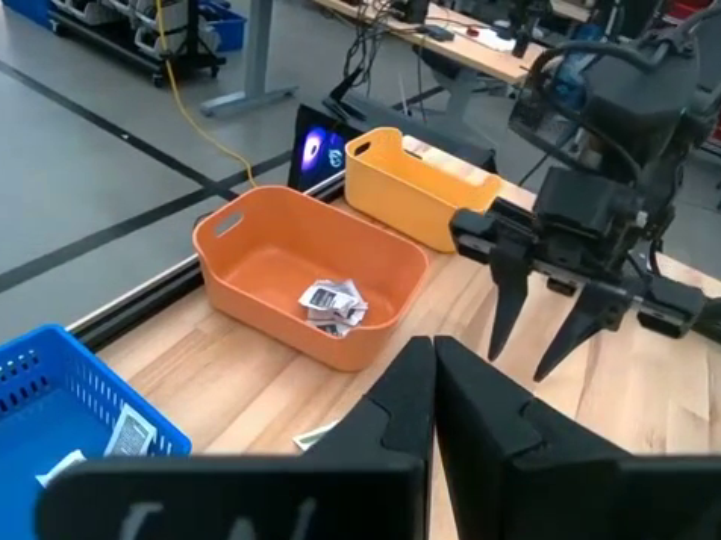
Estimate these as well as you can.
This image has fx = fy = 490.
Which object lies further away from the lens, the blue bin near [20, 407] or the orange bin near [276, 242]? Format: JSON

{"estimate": "orange bin"}

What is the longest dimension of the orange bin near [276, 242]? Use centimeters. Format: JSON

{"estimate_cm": 21.6}

